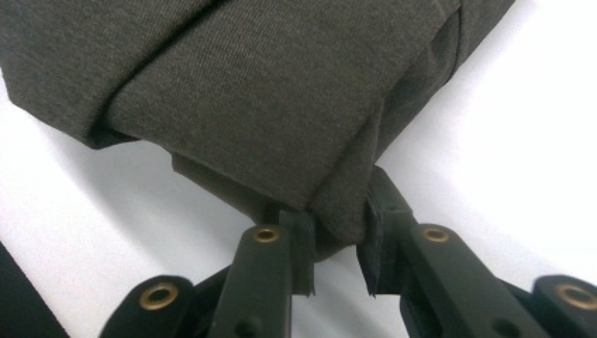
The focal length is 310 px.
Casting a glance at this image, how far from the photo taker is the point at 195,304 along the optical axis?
5.8cm

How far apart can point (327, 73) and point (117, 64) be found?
58 millimetres

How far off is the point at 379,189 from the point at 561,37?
17.7 cm

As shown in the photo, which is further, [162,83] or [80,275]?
[80,275]

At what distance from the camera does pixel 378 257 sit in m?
0.07

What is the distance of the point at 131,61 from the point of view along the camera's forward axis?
8.3 centimetres

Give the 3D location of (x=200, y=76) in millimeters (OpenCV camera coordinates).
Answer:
(-27, -25, 84)

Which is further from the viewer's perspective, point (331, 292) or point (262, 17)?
point (331, 292)

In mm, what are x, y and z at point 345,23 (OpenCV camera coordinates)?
(13, -41, 86)

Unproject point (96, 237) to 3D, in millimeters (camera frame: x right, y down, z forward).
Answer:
(-99, 34, 149)

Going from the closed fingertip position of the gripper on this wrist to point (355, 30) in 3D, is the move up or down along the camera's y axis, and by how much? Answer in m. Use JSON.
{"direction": "up", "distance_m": 0.046}

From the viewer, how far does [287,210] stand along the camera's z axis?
81mm

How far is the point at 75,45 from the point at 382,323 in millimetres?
149

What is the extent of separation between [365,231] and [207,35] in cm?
6.8

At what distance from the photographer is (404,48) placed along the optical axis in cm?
8.8

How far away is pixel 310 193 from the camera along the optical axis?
78 mm

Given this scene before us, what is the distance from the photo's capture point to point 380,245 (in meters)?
0.07

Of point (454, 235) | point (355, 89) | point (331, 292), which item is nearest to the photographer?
point (454, 235)

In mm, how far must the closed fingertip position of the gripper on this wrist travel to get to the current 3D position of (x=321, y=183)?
34

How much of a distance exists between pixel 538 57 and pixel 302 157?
0.17m

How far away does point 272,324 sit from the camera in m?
0.05

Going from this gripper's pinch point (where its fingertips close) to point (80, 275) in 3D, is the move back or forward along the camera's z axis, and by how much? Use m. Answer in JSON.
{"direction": "forward", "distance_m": 0.031}

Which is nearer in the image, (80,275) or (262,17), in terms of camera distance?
(262,17)

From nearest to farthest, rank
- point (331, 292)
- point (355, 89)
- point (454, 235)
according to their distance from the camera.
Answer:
point (454, 235), point (355, 89), point (331, 292)

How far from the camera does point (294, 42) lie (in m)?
0.09

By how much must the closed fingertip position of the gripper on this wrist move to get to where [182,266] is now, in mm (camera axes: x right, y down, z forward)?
(-64, 41, 34)

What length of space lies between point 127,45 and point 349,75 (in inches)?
2.43
